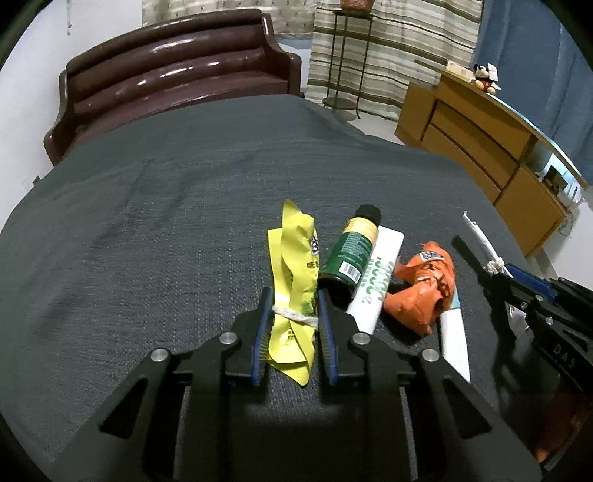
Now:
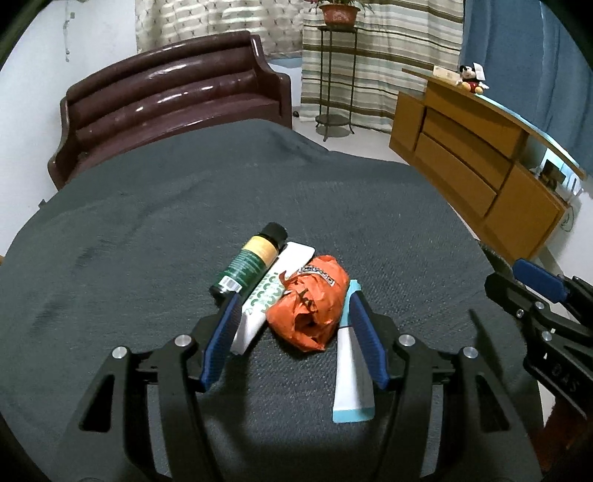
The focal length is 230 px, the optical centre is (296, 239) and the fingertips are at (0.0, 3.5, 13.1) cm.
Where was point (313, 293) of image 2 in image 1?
[447, 278]
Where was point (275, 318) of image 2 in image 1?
[415, 304]
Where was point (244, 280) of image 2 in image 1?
[361, 266]
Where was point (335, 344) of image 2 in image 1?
[437, 329]
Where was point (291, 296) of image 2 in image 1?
[431, 281]
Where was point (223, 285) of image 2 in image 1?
[343, 272]
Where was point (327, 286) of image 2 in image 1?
[451, 272]
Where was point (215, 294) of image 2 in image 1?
[326, 282]
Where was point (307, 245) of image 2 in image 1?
[395, 230]
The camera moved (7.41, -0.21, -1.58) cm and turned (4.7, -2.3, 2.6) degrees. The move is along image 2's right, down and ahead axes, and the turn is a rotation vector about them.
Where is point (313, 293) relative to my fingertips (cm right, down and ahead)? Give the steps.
In image 1: (447, 278)
Lens distortion: too large to triangulate
Estimated depth ≈ 11.0 cm
Right of the camera = (x − centre x) × depth / focal length = (313 − 296) × 11.0 / 230 = 0.8 cm
Down from the camera = (y − centre y) × depth / focal length = (293 − 239) × 11.0 / 230 = 2.6 cm
Offset = (right, down, depth) − fingertips = (0.8, 2.6, 11.0) − (0.0, 3.5, 13.1) = (0.8, -0.9, -2.1) cm
If I closed now, would that point be between the fingertips? maybe
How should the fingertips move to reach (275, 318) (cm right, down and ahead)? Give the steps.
In image 1: (415, 304)
Lens distortion: too large to triangulate
Estimated depth ≈ 11.2 cm
Right of the camera ≈ -1.1 cm
Down from the camera ≈ 4.0 cm
Offset = (right, down, depth) − fingertips = (-1.1, 4.0, 11.2) − (0.0, 3.5, 13.1) = (-1.1, 0.5, -1.9) cm
If I closed now, would that point be between the fingertips? yes
